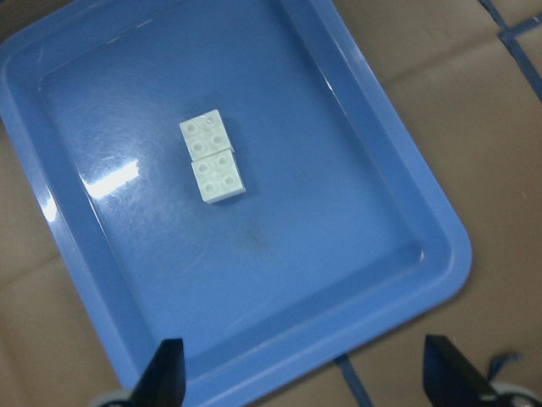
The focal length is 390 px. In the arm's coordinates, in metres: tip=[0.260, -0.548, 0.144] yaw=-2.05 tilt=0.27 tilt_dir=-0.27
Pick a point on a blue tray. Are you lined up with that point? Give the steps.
Blue tray: pixel (343, 242)
Going straight down, the gripper lands at: (300, 307)
Error right in the image ≈ 0.035 m
Error up in the image ≈ 0.049 m
Image right, in the arm's axes = (cos(yaw), sin(yaw)) = (cos(-2.05), sin(-2.05)) = (-0.461, -0.887)
Image up, in the arm's axes = (-sin(yaw), cos(yaw)) = (0.887, -0.461)
Move = error right · image right + error up · image up = 0.035 · (-0.461, -0.887) + 0.049 · (0.887, -0.461) = (0.027, -0.054) m
Goal = tip + move = (0.260, -0.548) + (0.027, -0.054) = (0.287, -0.602) m
Distance to move = √(0.027² + (-0.054)²) = 0.060 m
Lined up (within 0.02 m)? 0.060 ≥ 0.02, so no
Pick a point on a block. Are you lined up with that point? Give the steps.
Block: pixel (218, 180)
Going straight down, the gripper lands at: (300, 307)
Error right in the image ≈ -0.058 m
Error up in the image ≈ 0.097 m
Image right, in the arm's axes = (cos(yaw), sin(yaw)) = (cos(-2.05), sin(-2.05)) = (-0.461, -0.887)
Image up, in the arm's axes = (-sin(yaw), cos(yaw)) = (0.887, -0.461)
Move = error right · image right + error up · image up = -0.058 · (-0.461, -0.887) + 0.097 · (0.887, -0.461) = (0.113, 0.007) m
Goal = tip + move = (0.260, -0.548) + (0.113, 0.007) = (0.373, -0.541) m
Distance to move = √(0.113² + 0.007²) = 0.113 m
Lined up (within 0.02 m)? 0.113 ≥ 0.02, so no
